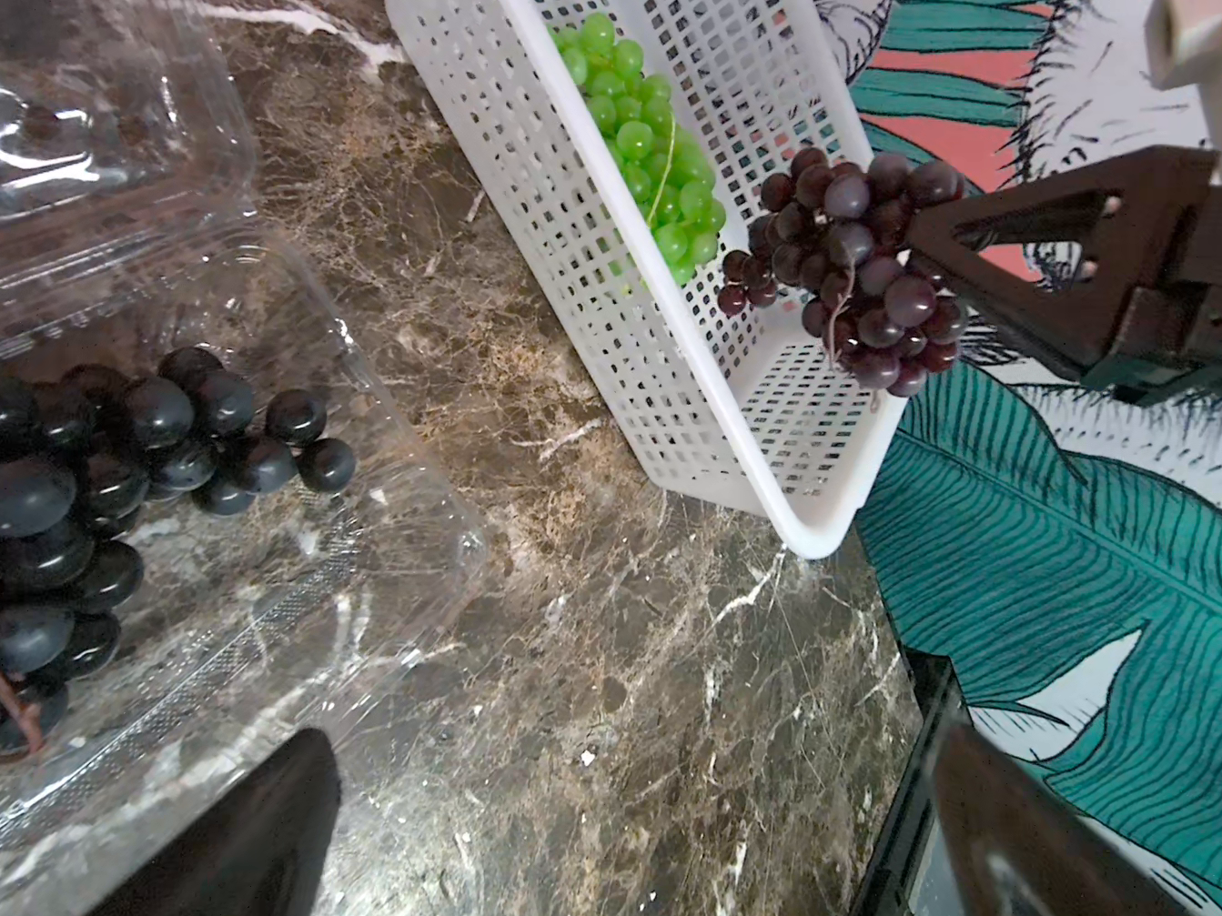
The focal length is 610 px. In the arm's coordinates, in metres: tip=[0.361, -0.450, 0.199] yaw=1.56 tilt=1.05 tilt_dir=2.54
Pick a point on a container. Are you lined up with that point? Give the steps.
Container: at (16, 152)
Where the gripper would land, going straight down: (279, 693)
Gap right in the image: about -0.105 m
Gap up in the image: about 0.154 m
Image right, in the arm's axes = (cos(yaw), sin(yaw)) = (cos(1.56), sin(1.56)) = (0.011, 1.000)
Image up, in the arm's axes = (-sin(yaw), cos(yaw)) = (-1.000, 0.011)
Move = gap right * image right + gap up * image up = -0.105 * (0.011, 1.000) + 0.154 * (-1.000, 0.011) = (-0.155, -0.103) m
New position = tip + move = (0.361, -0.450) + (-0.155, -0.103) = (0.206, -0.553) m
Distance to move = sqrt((-0.155)^2 + (-0.103)^2) = 0.186 m
Lined up (within 0.02 m)? 0.186 >= 0.02, so no
